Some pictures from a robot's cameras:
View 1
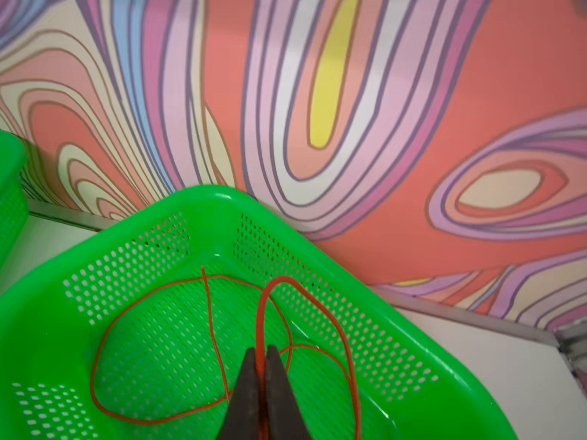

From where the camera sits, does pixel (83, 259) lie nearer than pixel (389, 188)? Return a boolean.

True

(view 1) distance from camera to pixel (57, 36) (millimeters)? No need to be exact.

Its depth is about 204 mm.

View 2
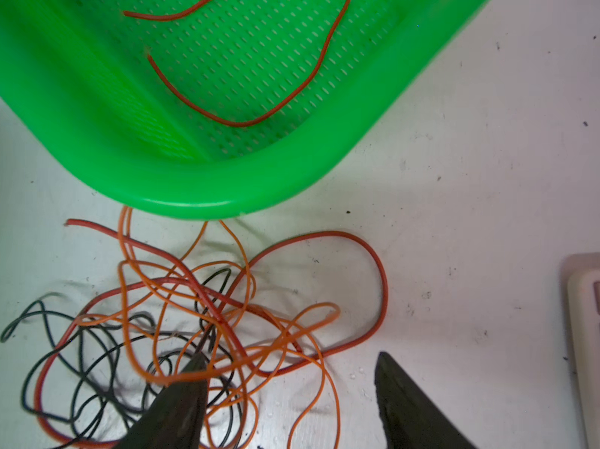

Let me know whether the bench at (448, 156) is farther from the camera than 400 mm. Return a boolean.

False

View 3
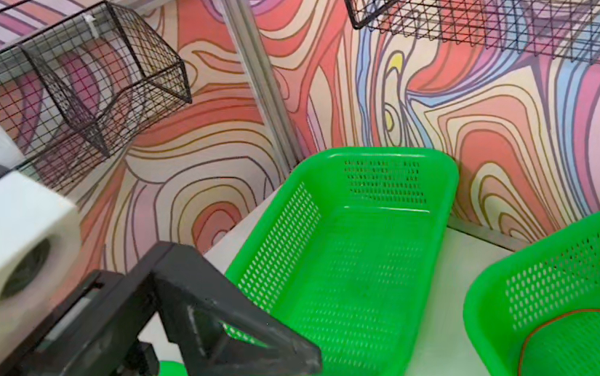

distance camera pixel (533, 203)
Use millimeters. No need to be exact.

630 mm, roughly.

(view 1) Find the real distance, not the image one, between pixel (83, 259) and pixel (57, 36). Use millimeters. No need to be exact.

Roughly 202 mm.

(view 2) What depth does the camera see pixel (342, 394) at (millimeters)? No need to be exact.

That's 157 mm.

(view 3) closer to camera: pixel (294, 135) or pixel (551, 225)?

Pixel (551, 225) is nearer.

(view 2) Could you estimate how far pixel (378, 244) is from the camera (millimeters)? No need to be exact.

Its depth is about 172 mm.

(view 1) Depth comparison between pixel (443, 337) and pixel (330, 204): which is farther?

Pixel (443, 337) is further.

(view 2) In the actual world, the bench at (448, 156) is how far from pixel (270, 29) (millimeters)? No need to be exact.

Straight line: 156 mm.

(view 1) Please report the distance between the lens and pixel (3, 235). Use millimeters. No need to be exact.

Its depth is about 238 mm.

